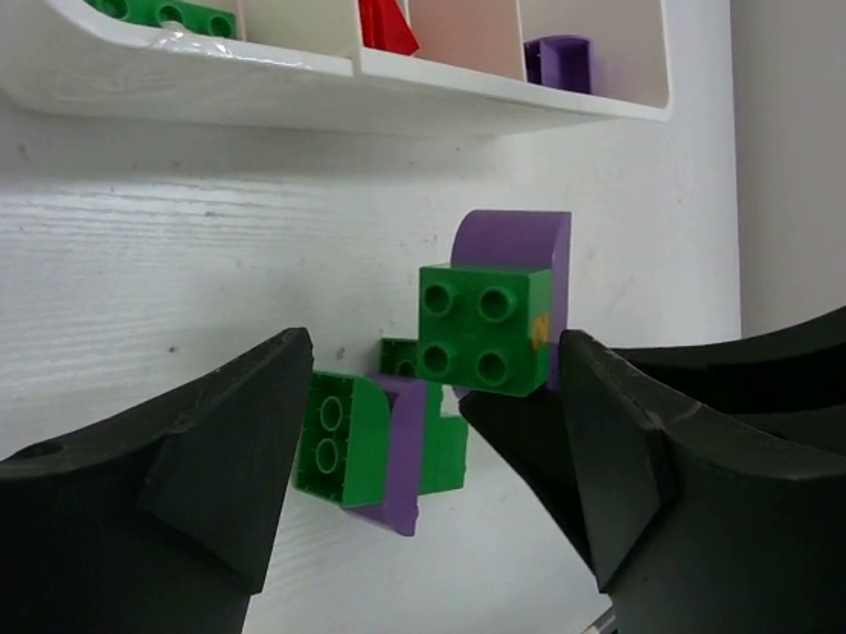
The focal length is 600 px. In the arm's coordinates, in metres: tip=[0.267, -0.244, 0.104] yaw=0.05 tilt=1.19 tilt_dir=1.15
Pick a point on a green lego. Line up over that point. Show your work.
Green lego: at (483, 317)
Going straight down, the gripper lands at: (433, 341)
Error right in the picture: about 0.005 m
Error up in the picture: about 0.006 m
Picture right, in the arm's axes = (cos(yaw), sin(yaw)) = (cos(0.05), sin(0.05)) = (0.999, 0.050)
Picture up, in the arm's axes = (-sin(yaw), cos(yaw)) = (-0.050, 0.999)
Move = error right * picture right + error up * picture up = 0.005 * (0.999, 0.050) + 0.006 * (-0.050, 0.999) = (0.005, 0.006) m
Target = tip + move = (0.267, -0.244) + (0.005, 0.006) = (0.272, -0.238) m
Distance to move = sqrt(0.005^2 + 0.006^2) = 0.008 m
Lined up to begin with (within 0.02 m)? 0.008 < 0.02, so yes
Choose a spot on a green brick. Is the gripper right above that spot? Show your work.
Green brick: at (345, 439)
Going straight down, the gripper lands at: (433, 341)
Error right in the picture: about 0.032 m, after correcting for the viewing angle (in raw pixels, the point is left of the landing spot)
Error up in the picture: about -0.038 m
Picture right, in the arm's axes = (cos(yaw), sin(yaw)) = (cos(0.05), sin(0.05)) = (0.999, 0.050)
Picture up, in the arm's axes = (-sin(yaw), cos(yaw)) = (-0.050, 0.999)
Move = error right * picture right + error up * picture up = 0.032 * (0.999, 0.050) + (-0.038) * (-0.050, 0.999) = (0.034, -0.036) m
Target = tip + move = (0.267, -0.244) + (0.034, -0.036) = (0.301, -0.280) m
Distance to move = sqrt(0.034^2 + (-0.036)^2) = 0.050 m
Lined up (within 0.02 m)? 0.050 >= 0.02, so no
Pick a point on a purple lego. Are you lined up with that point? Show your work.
Purple lego: at (503, 238)
Going straight down, the gripper lands at: (433, 341)
Error right in the picture: about 0.027 m
Error up in the picture: about 0.030 m
Picture right, in the arm's axes = (cos(yaw), sin(yaw)) = (cos(0.05), sin(0.05)) = (0.999, 0.050)
Picture up, in the arm's axes = (-sin(yaw), cos(yaw)) = (-0.050, 0.999)
Move = error right * picture right + error up * picture up = 0.027 * (0.999, 0.050) + 0.030 * (-0.050, 0.999) = (0.025, 0.031) m
Target = tip + move = (0.267, -0.244) + (0.025, 0.031) = (0.292, -0.213) m
Distance to move = sqrt(0.025^2 + 0.031^2) = 0.040 m
Lined up (within 0.02 m)? 0.040 >= 0.02, so no
